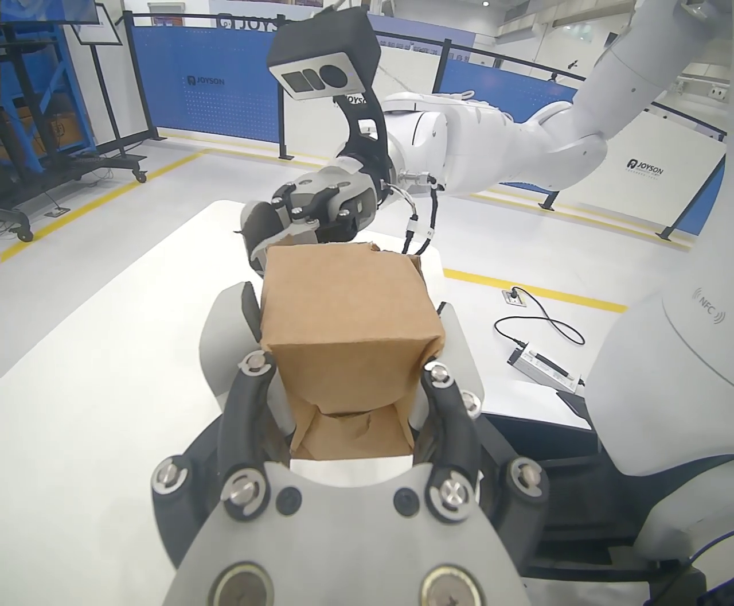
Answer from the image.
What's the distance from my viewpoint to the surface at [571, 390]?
42 inches.

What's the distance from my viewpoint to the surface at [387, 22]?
103 inches.

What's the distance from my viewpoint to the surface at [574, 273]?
76 inches.

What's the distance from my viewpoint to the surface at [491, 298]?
63 inches.

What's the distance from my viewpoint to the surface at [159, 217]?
69 inches.

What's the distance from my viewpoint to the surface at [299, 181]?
9 inches.

